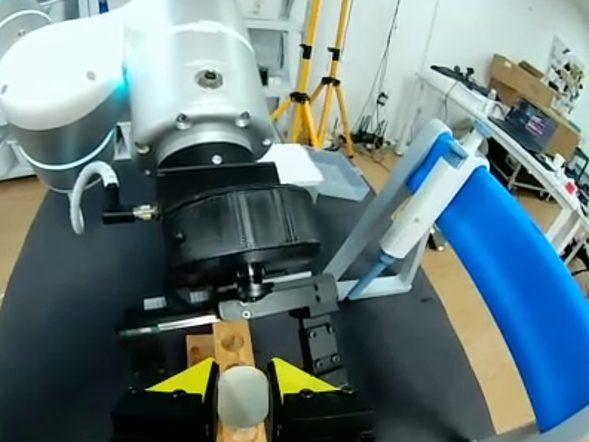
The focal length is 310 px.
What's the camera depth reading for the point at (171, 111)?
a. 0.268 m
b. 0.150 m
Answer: b. 0.150 m
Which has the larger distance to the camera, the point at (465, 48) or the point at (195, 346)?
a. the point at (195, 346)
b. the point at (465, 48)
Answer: b. the point at (465, 48)
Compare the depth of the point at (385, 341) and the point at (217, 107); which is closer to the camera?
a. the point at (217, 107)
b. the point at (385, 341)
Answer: a. the point at (217, 107)
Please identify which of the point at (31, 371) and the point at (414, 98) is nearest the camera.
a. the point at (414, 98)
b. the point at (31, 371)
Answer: b. the point at (31, 371)
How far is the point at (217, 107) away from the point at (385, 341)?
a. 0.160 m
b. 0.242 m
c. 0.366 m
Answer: c. 0.366 m
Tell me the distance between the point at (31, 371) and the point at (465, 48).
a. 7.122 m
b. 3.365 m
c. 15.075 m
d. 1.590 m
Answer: b. 3.365 m
